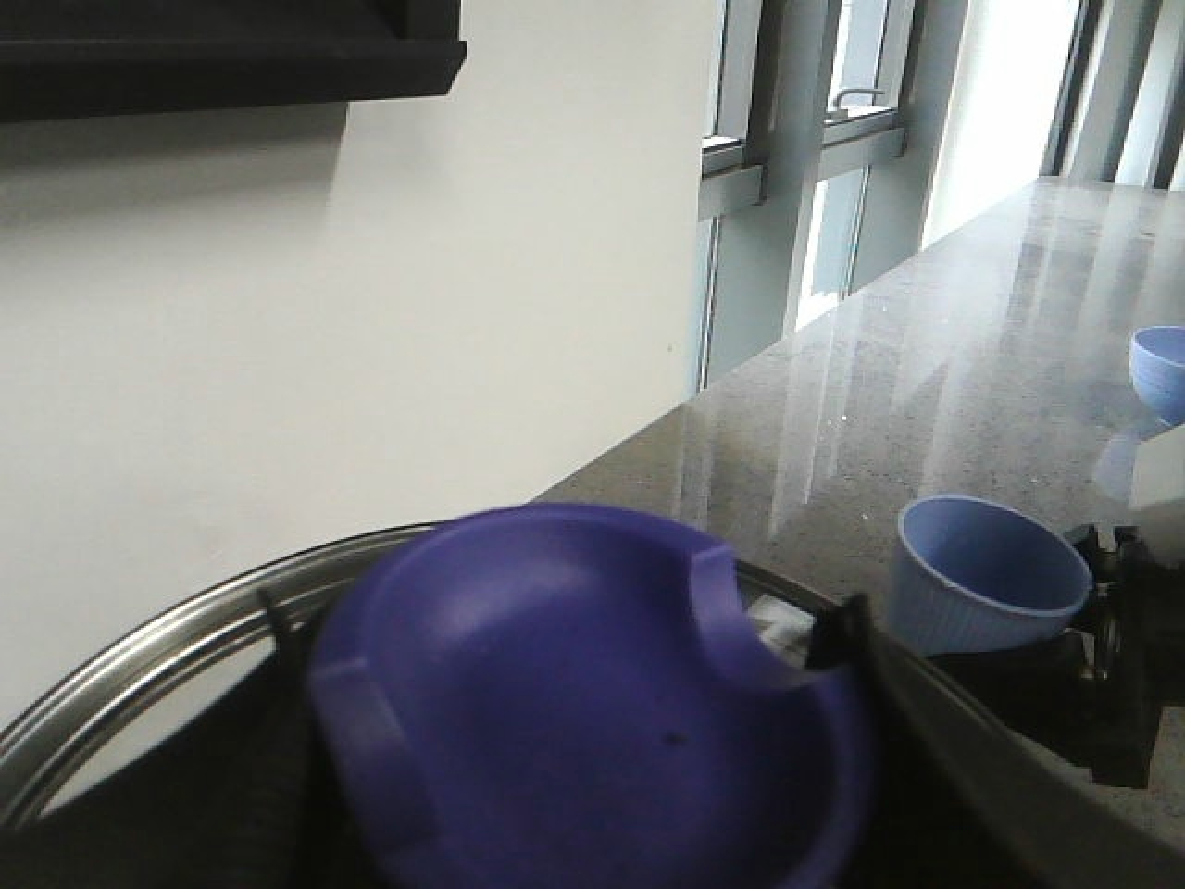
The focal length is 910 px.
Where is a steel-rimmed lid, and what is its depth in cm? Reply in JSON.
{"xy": [112, 676], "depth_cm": 17.3}
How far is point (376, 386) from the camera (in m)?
0.51
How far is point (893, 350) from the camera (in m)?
1.00
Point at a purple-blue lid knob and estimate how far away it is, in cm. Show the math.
Location: (593, 712)
Edges: (310, 696), (858, 696)
Span in pixels = 858 - 310 = 548 px
Real span ≈ 5.4 cm
Distance = focal length · real span / span in pixels = 910 · 5.4 / 548 = 9.0 cm
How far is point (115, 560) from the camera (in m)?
0.41
